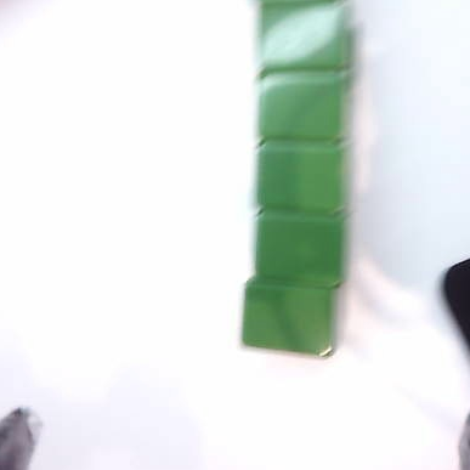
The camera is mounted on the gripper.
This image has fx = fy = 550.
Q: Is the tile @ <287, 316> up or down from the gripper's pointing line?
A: down
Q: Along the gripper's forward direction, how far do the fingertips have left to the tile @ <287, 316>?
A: 5.2 in
